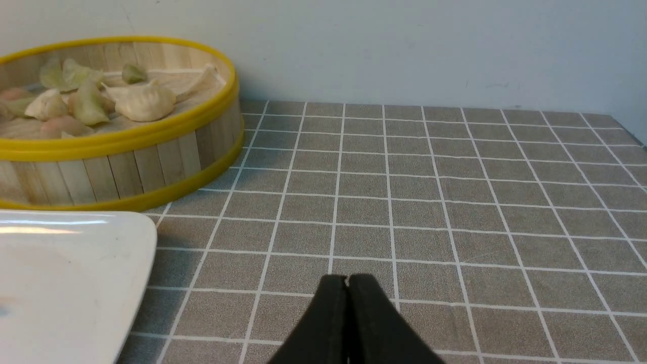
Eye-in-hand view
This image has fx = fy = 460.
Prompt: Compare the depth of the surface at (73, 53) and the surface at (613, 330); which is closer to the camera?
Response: the surface at (613, 330)

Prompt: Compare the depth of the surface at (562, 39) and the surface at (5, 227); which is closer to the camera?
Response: the surface at (5, 227)

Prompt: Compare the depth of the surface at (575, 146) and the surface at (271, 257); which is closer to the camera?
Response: the surface at (271, 257)

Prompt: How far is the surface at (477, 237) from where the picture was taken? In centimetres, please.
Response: 35.4 cm

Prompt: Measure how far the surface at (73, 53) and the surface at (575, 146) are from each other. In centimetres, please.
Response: 55.1 cm

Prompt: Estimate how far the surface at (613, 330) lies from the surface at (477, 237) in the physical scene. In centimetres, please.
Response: 10.6 cm

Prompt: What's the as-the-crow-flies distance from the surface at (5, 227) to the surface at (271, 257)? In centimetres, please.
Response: 20.3 cm

